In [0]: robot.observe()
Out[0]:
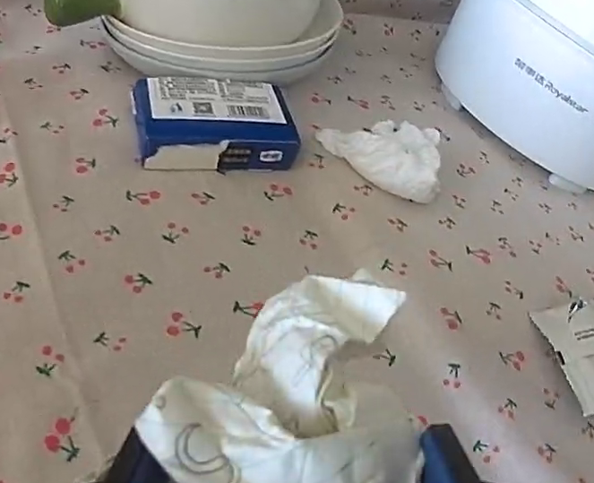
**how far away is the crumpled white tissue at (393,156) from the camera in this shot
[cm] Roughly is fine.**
32

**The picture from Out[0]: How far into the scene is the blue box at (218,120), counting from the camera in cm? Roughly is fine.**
31

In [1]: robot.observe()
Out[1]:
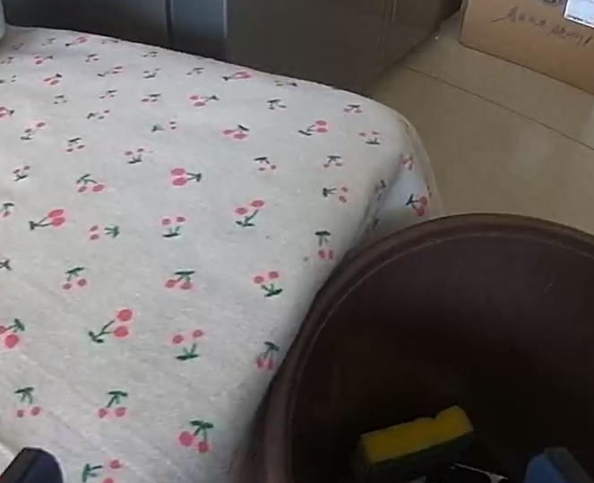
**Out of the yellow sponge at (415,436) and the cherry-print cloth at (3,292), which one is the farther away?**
yellow sponge

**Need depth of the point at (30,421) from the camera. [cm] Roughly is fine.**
16

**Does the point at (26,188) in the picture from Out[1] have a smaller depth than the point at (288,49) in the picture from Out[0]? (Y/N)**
Y

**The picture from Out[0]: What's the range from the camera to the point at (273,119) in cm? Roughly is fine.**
32

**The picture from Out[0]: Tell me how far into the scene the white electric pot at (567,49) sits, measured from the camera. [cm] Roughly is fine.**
35

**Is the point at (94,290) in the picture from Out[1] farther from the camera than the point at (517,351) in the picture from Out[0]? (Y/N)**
N

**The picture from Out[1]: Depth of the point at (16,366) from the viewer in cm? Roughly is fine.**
18

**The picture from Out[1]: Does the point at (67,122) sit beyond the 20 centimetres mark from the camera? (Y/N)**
Y

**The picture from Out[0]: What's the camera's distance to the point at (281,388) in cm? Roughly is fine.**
12

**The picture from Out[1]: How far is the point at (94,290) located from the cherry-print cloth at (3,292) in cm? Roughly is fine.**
4

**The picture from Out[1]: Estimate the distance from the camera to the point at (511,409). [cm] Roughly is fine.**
38

